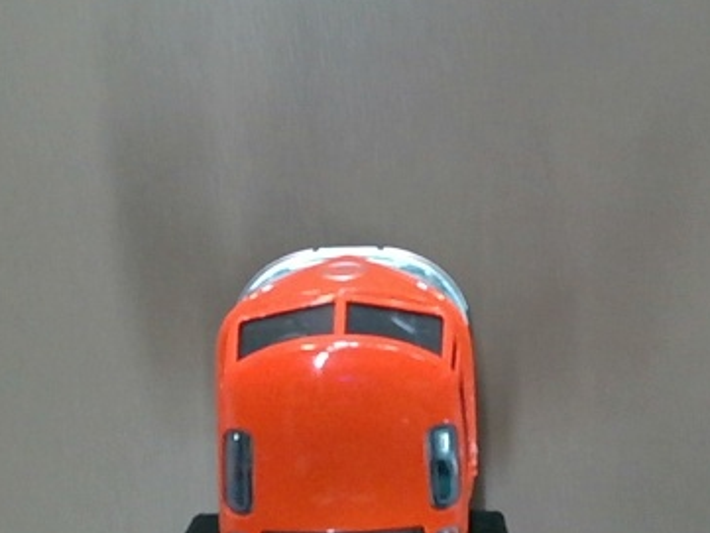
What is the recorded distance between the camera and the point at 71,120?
0.17m

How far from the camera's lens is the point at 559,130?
16.6 cm

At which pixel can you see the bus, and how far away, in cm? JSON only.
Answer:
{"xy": [343, 453], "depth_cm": 12.4}

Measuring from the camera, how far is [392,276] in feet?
0.47

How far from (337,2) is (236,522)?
0.354ft

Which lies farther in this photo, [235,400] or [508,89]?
[508,89]

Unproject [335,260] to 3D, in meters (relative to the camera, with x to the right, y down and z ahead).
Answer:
(-0.004, -0.001, 0.147)

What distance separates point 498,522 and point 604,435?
0.04m

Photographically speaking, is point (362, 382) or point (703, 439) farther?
point (703, 439)

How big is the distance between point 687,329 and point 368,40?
0.318 ft

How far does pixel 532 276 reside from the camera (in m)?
0.17

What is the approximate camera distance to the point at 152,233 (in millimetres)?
172

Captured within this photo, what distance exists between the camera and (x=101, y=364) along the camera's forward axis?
176 millimetres

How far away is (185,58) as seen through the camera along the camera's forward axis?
0.551 feet

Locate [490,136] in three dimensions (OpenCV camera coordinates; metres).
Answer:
(0.030, -0.029, 0.167)

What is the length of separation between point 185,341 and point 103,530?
0.05m

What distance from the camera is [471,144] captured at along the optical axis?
0.17 meters
